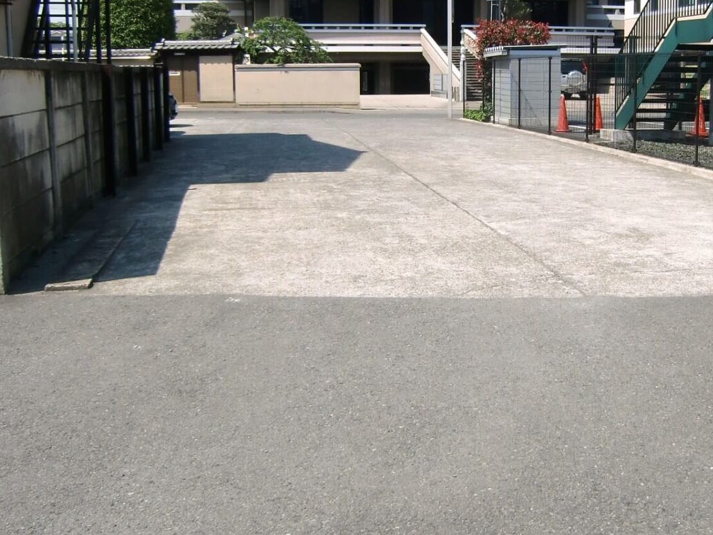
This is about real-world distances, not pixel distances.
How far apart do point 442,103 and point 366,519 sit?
36899mm

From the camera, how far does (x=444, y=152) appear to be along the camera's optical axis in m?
18.1

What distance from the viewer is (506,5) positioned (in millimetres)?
43484

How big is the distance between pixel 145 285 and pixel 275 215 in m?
3.27

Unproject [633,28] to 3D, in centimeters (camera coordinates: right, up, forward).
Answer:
(520, 449, 1772)

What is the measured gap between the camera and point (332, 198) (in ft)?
40.1

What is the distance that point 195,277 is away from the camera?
26.6 ft

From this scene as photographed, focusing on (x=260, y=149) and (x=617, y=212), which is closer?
(x=617, y=212)

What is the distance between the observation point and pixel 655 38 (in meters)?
17.0

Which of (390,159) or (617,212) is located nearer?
(617,212)

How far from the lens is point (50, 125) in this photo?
9.22 metres

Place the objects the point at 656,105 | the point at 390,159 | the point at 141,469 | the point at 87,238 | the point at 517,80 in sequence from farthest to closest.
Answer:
the point at 517,80 → the point at 656,105 → the point at 390,159 → the point at 87,238 → the point at 141,469

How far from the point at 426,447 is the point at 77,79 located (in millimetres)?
7684

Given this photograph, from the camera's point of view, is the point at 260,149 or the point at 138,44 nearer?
the point at 260,149

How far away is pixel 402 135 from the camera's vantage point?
72.6ft

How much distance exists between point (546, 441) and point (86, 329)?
3408 mm

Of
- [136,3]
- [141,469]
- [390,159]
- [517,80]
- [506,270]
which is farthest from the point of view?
[136,3]

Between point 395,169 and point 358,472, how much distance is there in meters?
11.3

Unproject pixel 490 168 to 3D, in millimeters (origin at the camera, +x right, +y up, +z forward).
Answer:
(2137, 1578, 15375)

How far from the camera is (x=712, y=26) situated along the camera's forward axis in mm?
14920

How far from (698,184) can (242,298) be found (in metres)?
7.99

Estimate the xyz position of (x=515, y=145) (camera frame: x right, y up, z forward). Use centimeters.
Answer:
(318, 243, 1921)

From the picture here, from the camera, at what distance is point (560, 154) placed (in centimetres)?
1743
